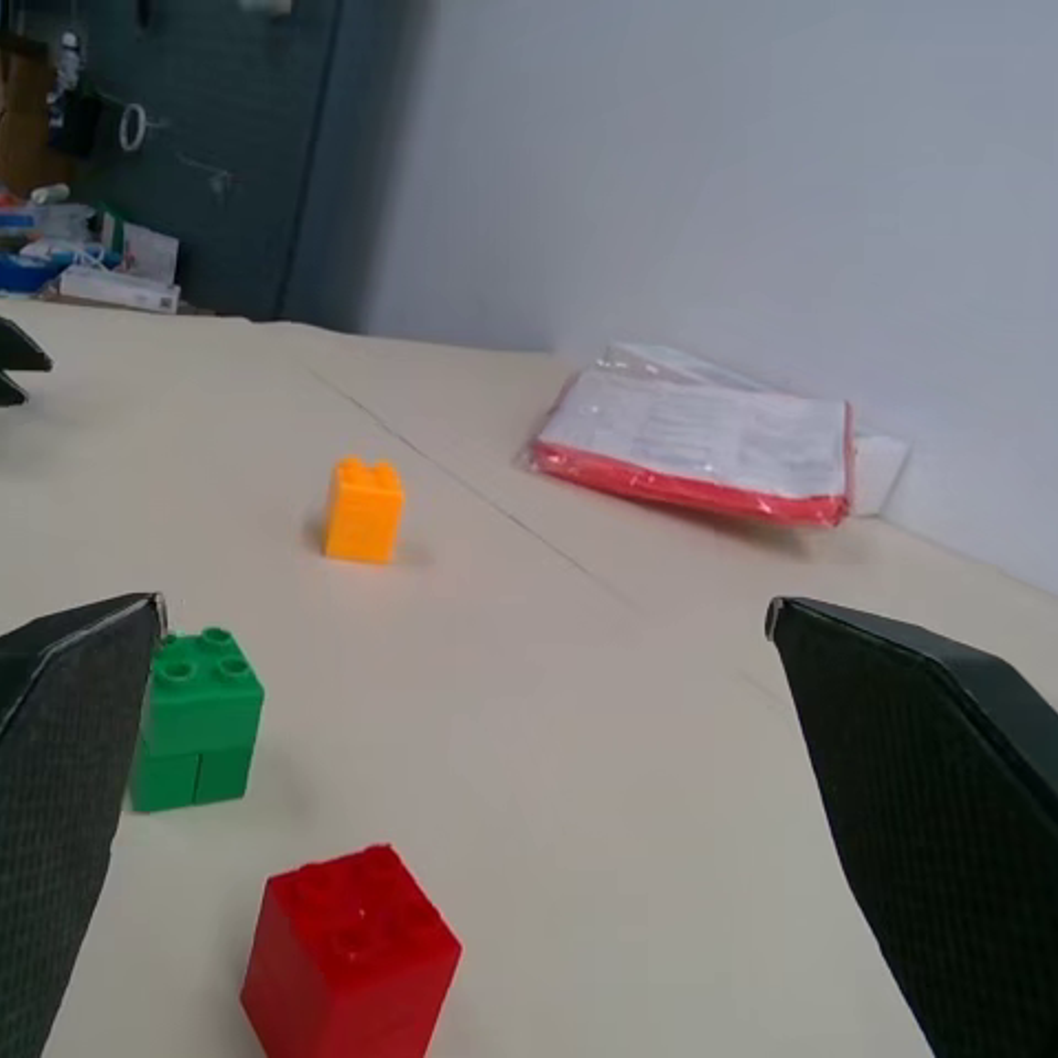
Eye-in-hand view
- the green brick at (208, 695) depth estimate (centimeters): 22.7
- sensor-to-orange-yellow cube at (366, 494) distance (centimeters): 39.2
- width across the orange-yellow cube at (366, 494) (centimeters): 3.2
